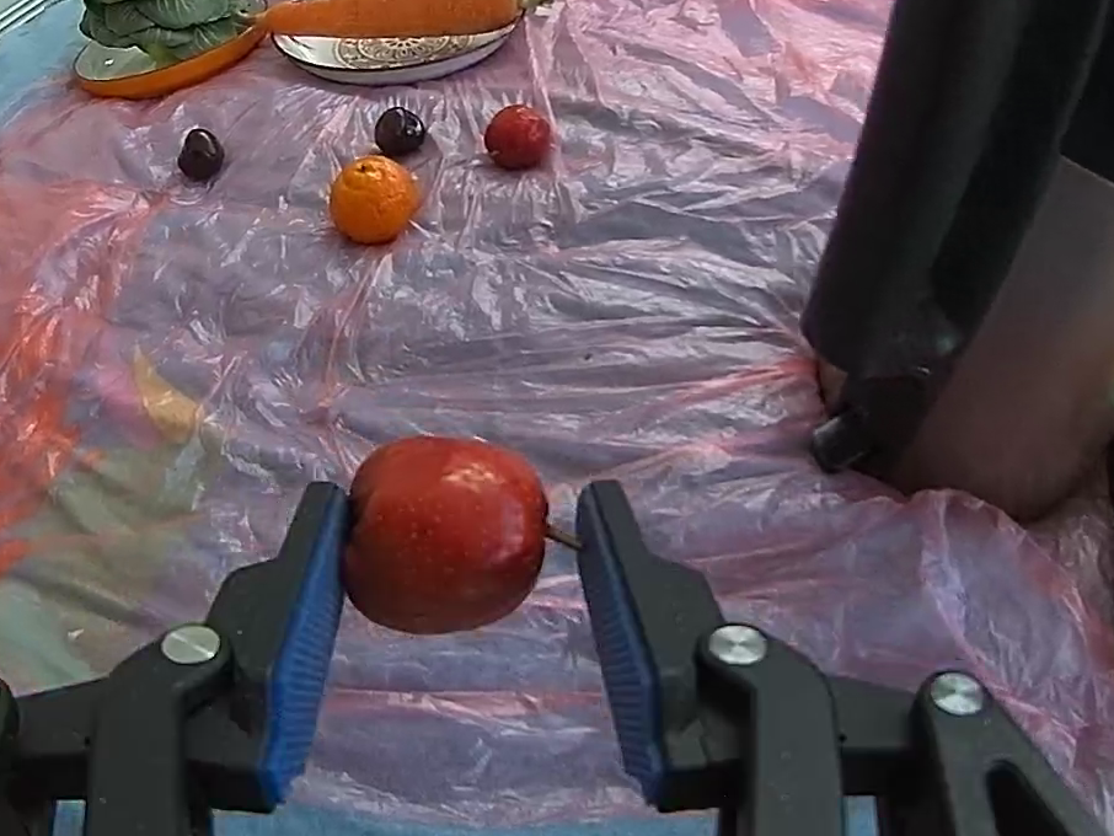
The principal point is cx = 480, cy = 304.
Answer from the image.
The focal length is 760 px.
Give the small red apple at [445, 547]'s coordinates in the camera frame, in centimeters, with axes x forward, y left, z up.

[9.8, 0.2, -3.2]

